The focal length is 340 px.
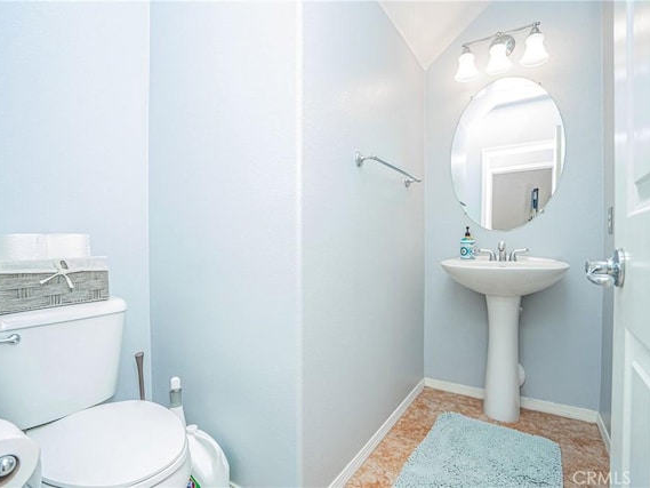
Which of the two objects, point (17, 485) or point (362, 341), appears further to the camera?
point (362, 341)

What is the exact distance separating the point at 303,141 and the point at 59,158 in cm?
90

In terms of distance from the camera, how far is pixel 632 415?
1.84 feet

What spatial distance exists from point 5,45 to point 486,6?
2.24 m

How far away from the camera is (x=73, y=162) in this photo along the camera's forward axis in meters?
1.25

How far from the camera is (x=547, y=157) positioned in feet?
5.91

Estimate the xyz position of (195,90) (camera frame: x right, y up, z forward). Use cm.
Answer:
(-50, 59, 129)

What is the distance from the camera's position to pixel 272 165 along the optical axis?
3.62 ft

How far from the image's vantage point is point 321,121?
1148 mm

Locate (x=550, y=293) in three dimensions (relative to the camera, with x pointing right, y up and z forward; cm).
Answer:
(122, -27, 182)

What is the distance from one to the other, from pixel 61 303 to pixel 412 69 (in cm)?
200

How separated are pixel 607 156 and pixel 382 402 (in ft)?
5.23

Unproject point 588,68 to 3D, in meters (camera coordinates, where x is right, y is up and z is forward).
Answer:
(1.33, 0.89, 1.69)

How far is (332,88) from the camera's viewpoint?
1.21m

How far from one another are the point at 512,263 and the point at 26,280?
185 cm

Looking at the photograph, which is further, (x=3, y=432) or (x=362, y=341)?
(x=362, y=341)

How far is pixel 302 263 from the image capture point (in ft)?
3.50

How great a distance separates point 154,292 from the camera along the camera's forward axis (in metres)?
1.45

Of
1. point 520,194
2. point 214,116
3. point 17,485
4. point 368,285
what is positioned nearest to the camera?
point 17,485

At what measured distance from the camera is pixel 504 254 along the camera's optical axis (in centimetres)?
183

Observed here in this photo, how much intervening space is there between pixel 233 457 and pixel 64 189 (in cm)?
116

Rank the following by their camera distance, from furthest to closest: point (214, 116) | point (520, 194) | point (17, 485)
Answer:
point (520, 194) > point (214, 116) > point (17, 485)
